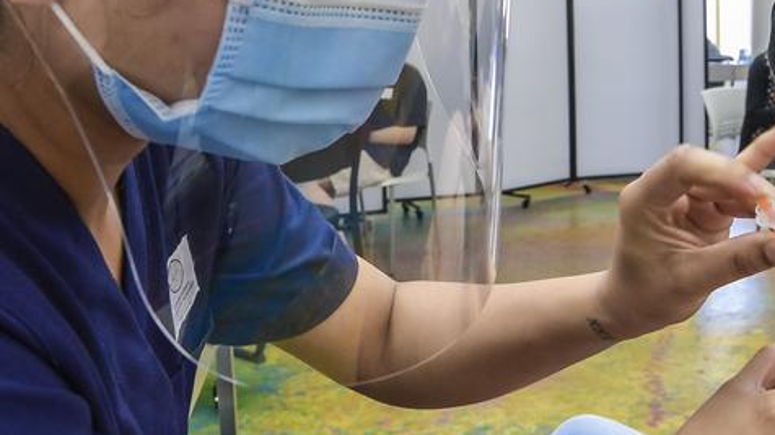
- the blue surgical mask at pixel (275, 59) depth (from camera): 0.388 m
